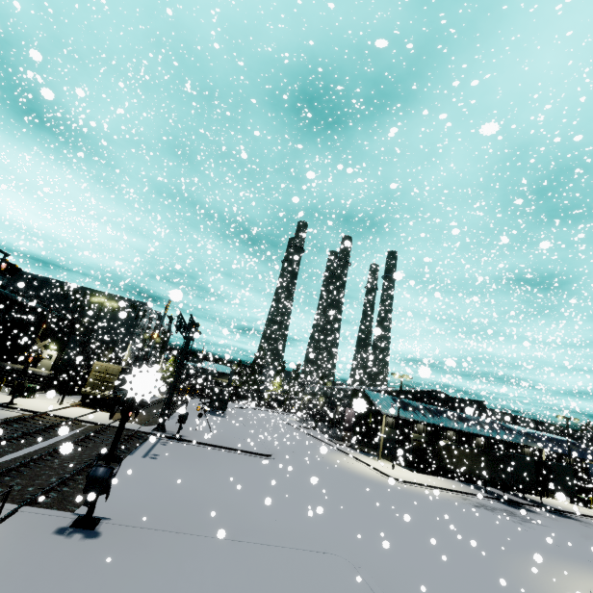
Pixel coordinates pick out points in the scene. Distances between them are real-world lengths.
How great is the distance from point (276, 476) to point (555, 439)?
6117 centimetres

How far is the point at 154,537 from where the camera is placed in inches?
375

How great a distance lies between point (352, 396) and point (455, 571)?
112ft

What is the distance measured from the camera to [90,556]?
26.1ft

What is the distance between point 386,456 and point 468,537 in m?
26.6

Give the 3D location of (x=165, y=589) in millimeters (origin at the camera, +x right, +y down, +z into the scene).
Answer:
(-3155, 7052, 7399)

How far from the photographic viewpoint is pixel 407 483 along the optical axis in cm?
2807

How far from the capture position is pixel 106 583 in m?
7.14

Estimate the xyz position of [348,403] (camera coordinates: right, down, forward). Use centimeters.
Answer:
(798, 1649, 4719)

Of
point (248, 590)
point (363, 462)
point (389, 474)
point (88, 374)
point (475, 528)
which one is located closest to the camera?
point (248, 590)

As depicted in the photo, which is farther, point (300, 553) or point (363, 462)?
point (363, 462)

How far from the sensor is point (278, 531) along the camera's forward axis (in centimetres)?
1255

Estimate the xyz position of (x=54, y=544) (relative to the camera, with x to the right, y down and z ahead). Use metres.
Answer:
(-6.41, 6.58, 8.11)

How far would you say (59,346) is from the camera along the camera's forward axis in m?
39.7

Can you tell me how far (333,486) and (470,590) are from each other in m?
11.1

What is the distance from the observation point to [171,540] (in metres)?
9.58

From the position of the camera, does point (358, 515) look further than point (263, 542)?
Yes

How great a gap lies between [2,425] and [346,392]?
4107 cm

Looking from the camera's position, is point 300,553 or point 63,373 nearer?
point 300,553

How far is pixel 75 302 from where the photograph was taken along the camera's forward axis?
5590 cm

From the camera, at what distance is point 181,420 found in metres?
25.2

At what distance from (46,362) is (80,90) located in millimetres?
45332

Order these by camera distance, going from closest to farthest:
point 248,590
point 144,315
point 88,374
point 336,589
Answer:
1. point 248,590
2. point 336,589
3. point 88,374
4. point 144,315
